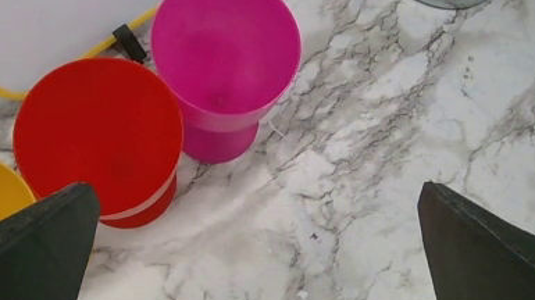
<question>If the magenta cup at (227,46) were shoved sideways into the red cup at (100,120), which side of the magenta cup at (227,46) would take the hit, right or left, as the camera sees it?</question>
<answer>Left</answer>
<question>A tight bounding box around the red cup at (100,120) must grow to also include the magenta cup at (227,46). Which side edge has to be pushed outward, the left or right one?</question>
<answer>Right</answer>
